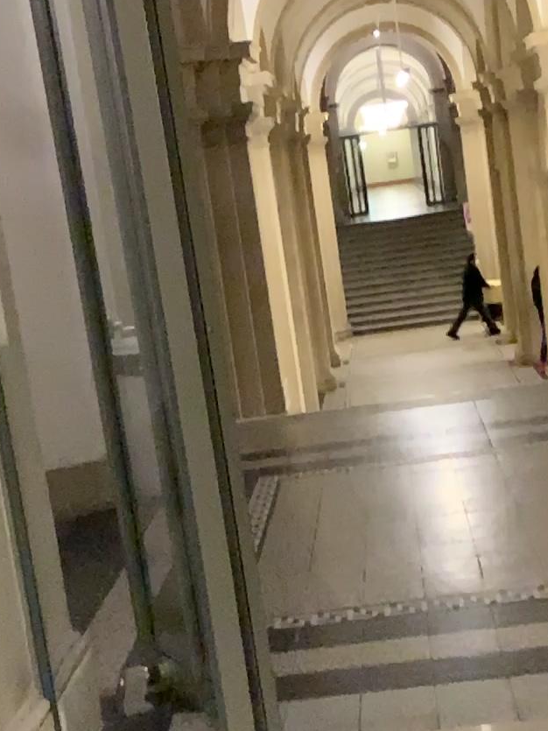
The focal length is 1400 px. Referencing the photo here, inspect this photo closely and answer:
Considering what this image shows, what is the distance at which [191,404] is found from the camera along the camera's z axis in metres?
3.49

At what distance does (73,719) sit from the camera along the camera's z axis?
347 centimetres

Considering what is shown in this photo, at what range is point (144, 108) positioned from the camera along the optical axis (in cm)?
315

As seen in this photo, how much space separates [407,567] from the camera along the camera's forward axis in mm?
4898

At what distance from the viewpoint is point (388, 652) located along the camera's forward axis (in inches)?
161

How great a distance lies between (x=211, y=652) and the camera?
3.43m

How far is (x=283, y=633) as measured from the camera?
14.3ft

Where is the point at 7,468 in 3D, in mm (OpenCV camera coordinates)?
(-623, 243, 3279)

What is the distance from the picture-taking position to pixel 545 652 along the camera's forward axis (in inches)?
155

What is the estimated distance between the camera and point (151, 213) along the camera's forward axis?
3.19m
